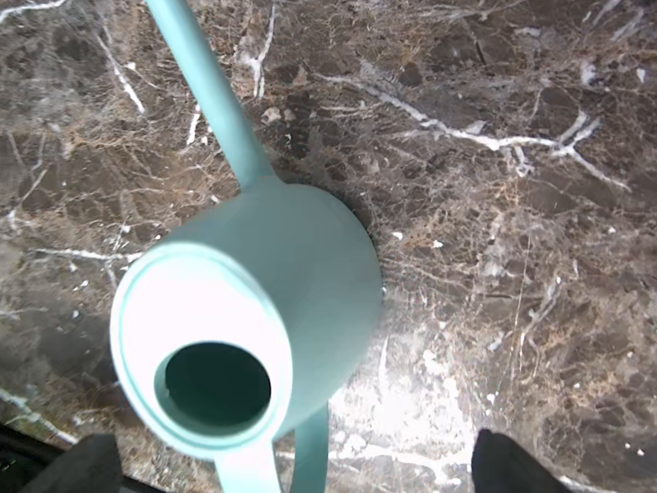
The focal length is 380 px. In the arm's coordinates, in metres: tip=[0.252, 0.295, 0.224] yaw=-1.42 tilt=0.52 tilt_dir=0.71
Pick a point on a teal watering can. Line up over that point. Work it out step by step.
Teal watering can: pixel (244, 312)
Going straight down, the gripper lands at: (372, 293)
Error right in the image ~ -0.032 m
Error up in the image ~ 0.020 m, after correcting for the viewing angle (in raw pixels, the point is below the landing spot)
Image right, in the arm's axes = (cos(yaw), sin(yaw)) = (cos(-1.42), sin(-1.42)) = (0.150, -0.989)
Image up, in the arm's axes = (-sin(yaw), cos(yaw)) = (0.989, 0.150)
Move = error right * image right + error up * image up = -0.032 * (0.150, -0.989) + 0.020 * (0.989, 0.150) = (0.015, 0.035) m
Target = tip + move = (0.252, 0.295) + (0.015, 0.035) = (0.267, 0.330) m
Distance to move = sqrt(0.015**2 + 0.035**2) = 0.038 m
Lined up to begin with (within 0.02 m)? 0.038 >= 0.02, so no
